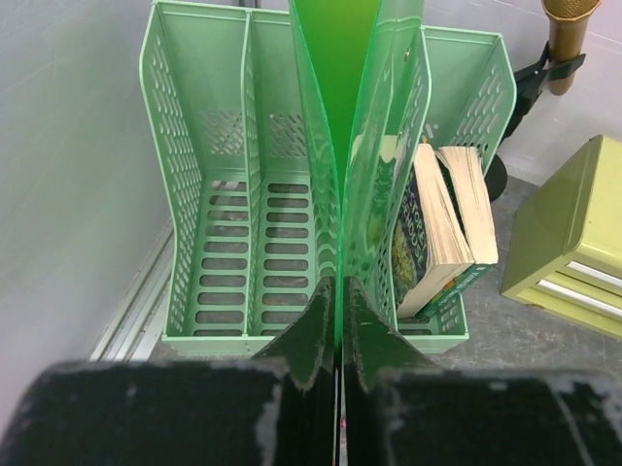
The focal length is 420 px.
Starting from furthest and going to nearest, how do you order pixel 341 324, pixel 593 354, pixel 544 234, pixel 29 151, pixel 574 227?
pixel 593 354
pixel 544 234
pixel 574 227
pixel 29 151
pixel 341 324

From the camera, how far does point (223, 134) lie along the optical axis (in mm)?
538

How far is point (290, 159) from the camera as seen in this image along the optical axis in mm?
590

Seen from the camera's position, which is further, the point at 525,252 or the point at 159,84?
the point at 525,252

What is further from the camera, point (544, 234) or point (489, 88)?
point (544, 234)

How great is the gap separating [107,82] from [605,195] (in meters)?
0.512

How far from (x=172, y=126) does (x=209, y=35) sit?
97 millimetres

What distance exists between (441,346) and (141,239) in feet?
1.322

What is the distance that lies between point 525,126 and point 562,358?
34.0cm

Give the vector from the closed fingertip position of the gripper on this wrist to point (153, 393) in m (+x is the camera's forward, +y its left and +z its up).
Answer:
(-0.115, 0.023, 0.007)

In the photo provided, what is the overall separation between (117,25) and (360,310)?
39.3 cm

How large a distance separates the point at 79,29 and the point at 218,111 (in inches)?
6.61

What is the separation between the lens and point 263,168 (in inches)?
23.69

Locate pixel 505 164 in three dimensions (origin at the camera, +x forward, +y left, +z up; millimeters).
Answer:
(674, -325, 114)

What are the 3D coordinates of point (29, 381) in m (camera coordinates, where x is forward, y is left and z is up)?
(0.450, 0.286, -0.151)

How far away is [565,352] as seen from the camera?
535 millimetres

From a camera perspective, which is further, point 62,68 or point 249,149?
point 249,149

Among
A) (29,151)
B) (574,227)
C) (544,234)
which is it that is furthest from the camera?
(544,234)

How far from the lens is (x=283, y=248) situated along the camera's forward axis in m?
0.574

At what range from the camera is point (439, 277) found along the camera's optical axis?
394 mm

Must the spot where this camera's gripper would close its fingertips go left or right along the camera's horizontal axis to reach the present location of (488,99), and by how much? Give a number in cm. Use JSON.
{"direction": "right", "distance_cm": 16.9}

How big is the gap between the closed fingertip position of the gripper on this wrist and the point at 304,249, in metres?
0.426

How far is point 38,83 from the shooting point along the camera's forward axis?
33.2cm

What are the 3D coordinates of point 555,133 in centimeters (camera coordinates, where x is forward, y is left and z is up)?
(59.8, -36.7, 15.0)

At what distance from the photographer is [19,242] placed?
1.220ft

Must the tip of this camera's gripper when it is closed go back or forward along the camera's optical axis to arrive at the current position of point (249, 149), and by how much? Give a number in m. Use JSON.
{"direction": "forward", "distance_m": 0.279}

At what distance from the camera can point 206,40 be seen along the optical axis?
16.14 inches
